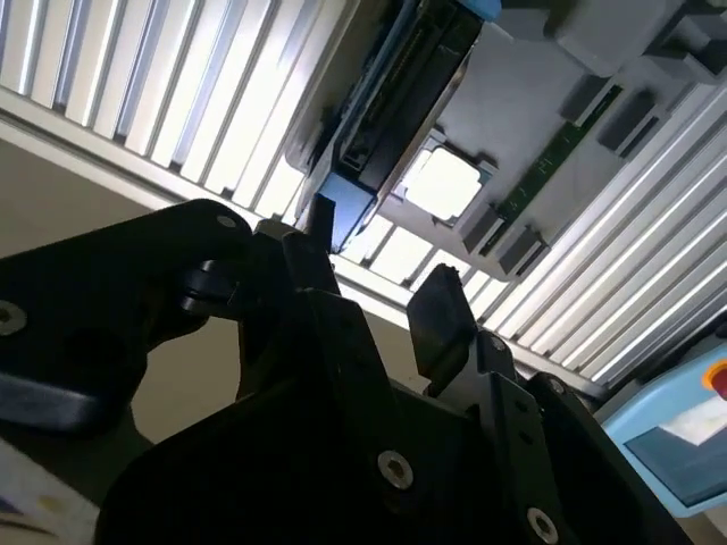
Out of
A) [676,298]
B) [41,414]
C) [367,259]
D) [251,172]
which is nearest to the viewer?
[41,414]

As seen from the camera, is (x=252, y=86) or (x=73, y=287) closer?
(x=73, y=287)

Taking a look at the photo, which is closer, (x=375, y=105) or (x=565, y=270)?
(x=375, y=105)

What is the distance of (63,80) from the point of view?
291mm

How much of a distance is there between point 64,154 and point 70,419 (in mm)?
327

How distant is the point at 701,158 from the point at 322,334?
1.195 feet

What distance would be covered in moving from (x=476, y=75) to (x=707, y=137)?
177mm

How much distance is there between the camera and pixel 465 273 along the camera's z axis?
0.372 meters

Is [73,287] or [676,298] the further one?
[676,298]

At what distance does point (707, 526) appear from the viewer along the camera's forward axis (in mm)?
731

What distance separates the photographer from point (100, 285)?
0.072 metres

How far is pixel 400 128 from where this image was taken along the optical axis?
0.159 m

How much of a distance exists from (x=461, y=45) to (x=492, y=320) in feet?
0.947

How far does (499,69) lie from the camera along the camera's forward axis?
28.5 centimetres

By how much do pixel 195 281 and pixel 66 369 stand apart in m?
0.034

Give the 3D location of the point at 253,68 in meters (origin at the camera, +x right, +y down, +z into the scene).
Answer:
(-0.071, -0.135, 0.288)

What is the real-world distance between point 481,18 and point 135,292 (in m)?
0.132

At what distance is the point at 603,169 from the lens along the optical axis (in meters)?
0.323

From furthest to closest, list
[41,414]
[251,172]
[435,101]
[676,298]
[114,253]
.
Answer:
[676,298] > [251,172] > [435,101] > [114,253] > [41,414]

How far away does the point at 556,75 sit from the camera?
287mm

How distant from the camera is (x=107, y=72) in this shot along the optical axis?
288 mm

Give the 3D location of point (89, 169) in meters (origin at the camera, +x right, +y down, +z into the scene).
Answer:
(-0.198, -0.077, 0.320)

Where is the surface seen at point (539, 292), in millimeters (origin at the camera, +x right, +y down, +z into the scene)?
(150, 14, 384)
